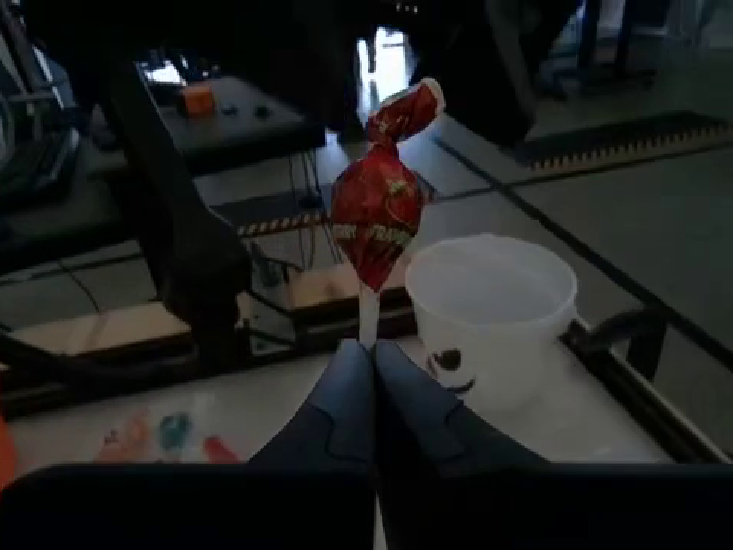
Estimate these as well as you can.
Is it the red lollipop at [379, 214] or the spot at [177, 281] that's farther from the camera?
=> spot at [177, 281]
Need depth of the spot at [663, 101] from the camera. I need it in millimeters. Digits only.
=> 3845
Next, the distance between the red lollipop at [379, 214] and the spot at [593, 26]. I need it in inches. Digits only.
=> 210.5
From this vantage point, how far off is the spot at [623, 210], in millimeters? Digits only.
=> 2595
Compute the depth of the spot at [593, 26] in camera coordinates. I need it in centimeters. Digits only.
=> 456.0
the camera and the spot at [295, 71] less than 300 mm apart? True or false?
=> True.
